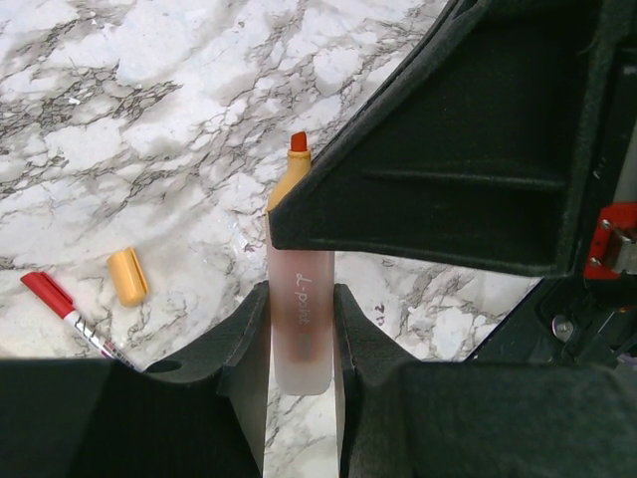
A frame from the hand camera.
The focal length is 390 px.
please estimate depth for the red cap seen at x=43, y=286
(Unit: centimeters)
28.2 centimeters
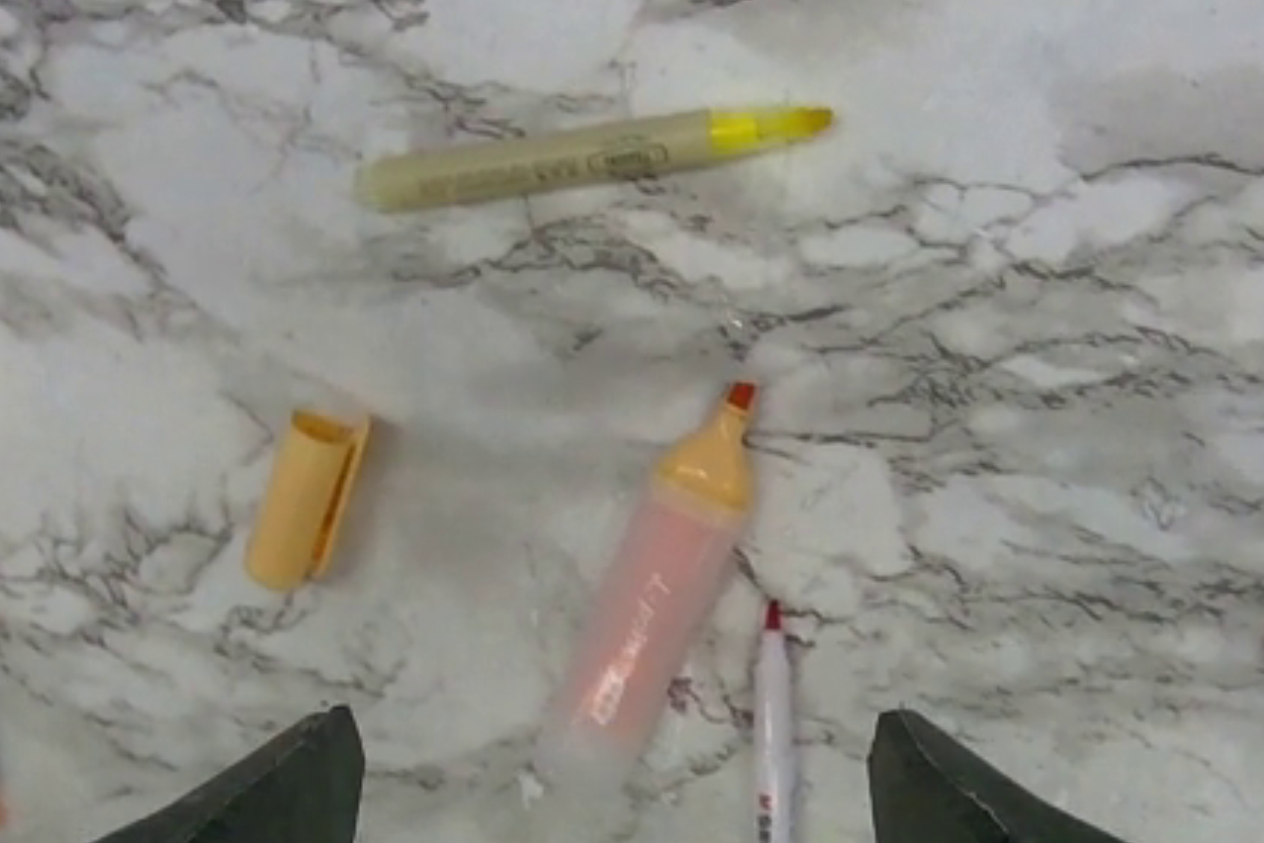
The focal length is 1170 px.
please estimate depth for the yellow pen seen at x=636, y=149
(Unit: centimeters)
24.7 centimeters
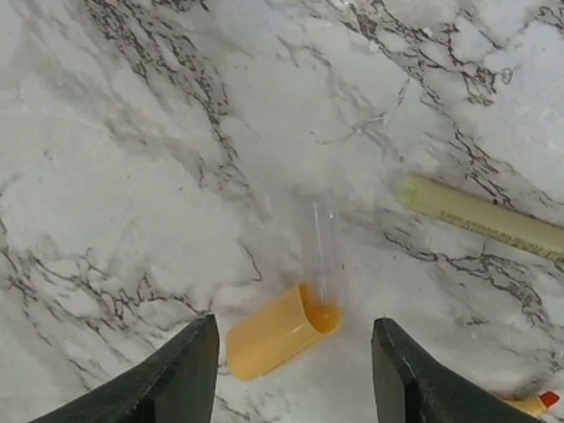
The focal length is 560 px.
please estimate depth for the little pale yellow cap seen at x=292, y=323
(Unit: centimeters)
19.9 centimeters
